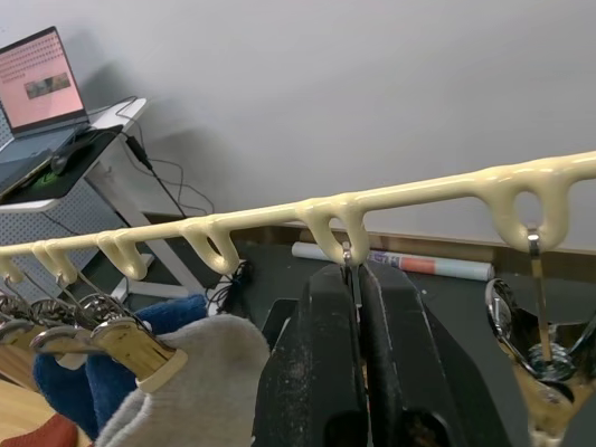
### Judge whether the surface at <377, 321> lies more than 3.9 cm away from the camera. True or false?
true

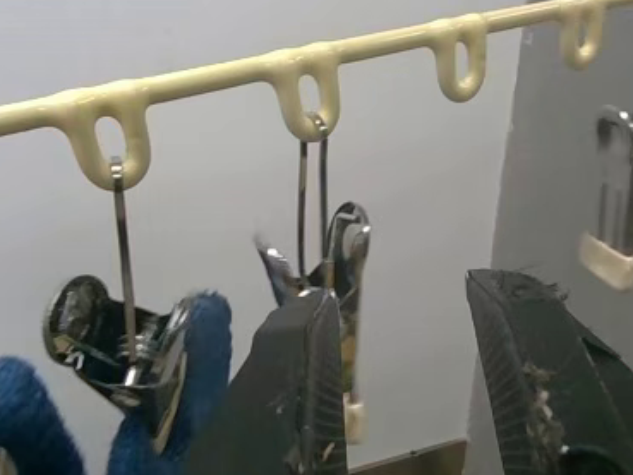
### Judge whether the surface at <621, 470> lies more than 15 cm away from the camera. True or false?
false

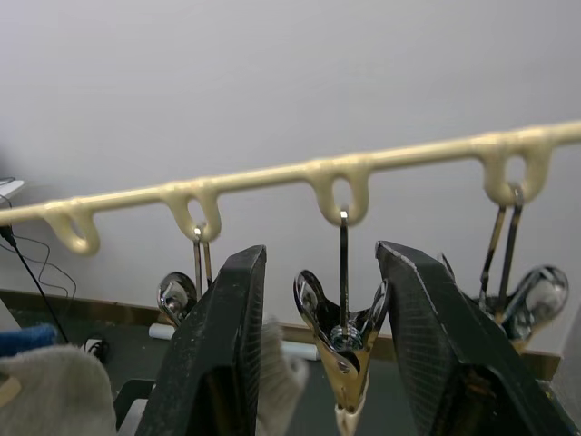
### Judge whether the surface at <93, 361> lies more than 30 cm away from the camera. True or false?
false

